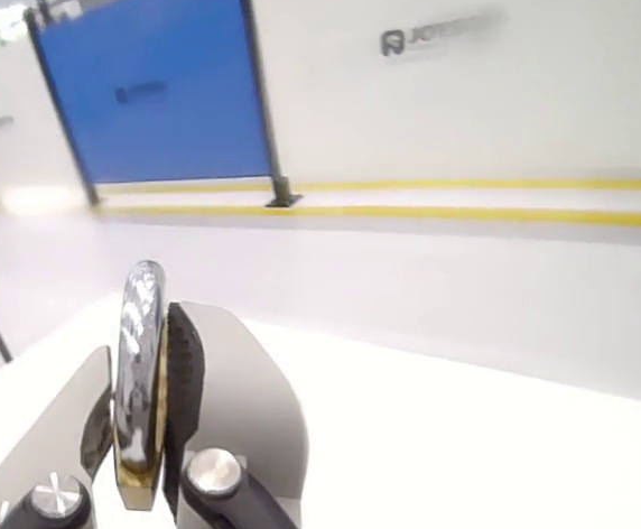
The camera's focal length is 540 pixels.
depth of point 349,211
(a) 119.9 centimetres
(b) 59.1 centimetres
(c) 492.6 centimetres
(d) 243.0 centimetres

(d) 243.0 centimetres

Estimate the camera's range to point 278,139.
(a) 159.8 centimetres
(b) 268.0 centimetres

(b) 268.0 centimetres

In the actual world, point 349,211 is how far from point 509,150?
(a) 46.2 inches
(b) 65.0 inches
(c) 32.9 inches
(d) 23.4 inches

(d) 23.4 inches

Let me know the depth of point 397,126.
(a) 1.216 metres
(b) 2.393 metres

(b) 2.393 metres

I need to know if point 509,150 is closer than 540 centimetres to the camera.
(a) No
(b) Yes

(b) Yes

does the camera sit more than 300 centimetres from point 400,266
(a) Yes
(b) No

(b) No

